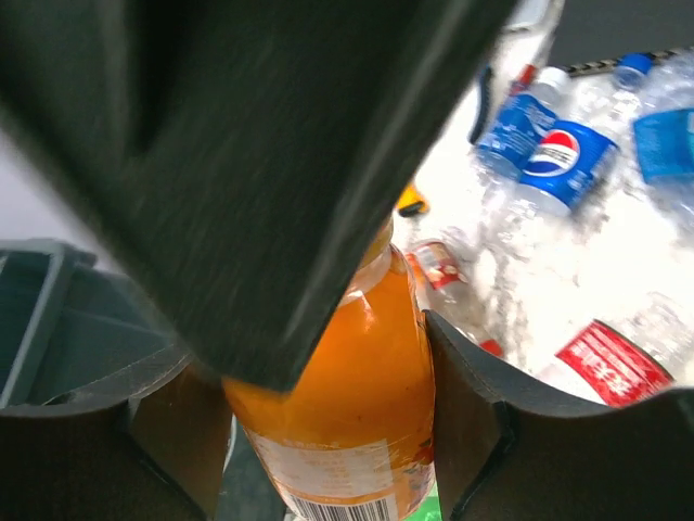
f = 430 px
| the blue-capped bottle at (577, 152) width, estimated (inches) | 2.7 |
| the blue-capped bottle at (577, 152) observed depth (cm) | 39.8 |
